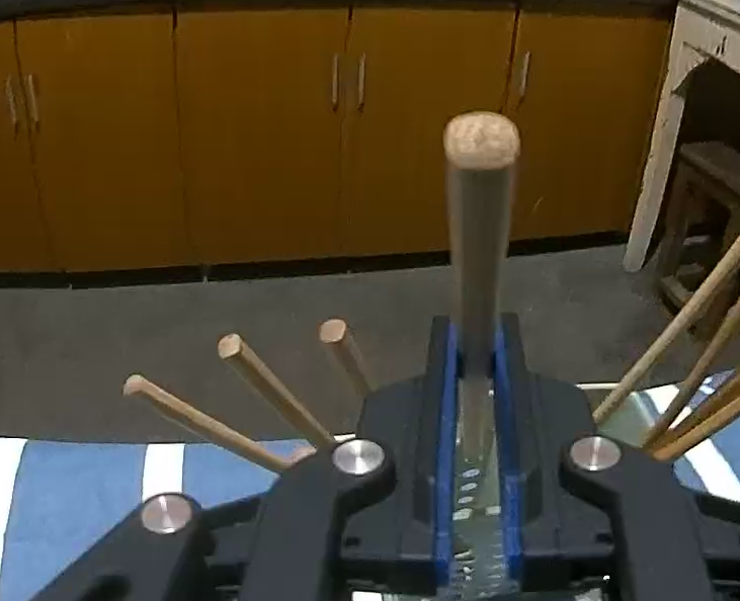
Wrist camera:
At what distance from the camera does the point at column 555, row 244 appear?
Close to 175.8 centimetres.

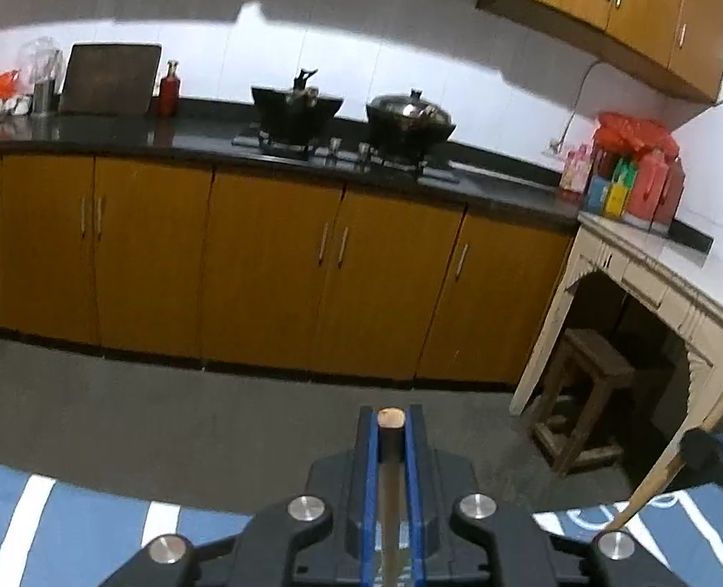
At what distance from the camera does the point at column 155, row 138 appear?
Close to 122.3 centimetres.

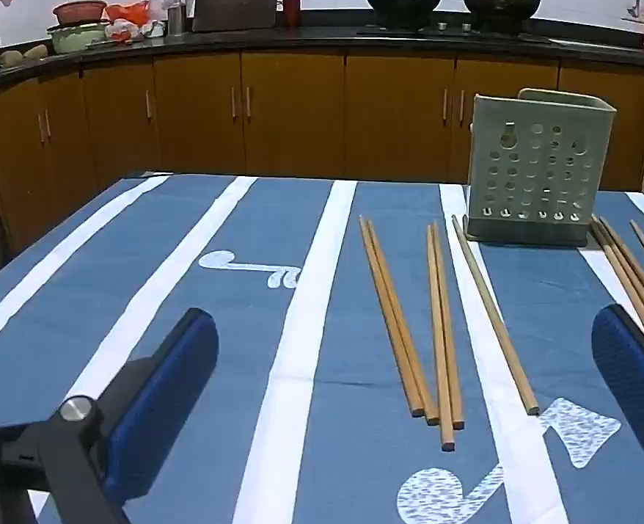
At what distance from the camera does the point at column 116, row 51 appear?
Close to 154.6 centimetres.

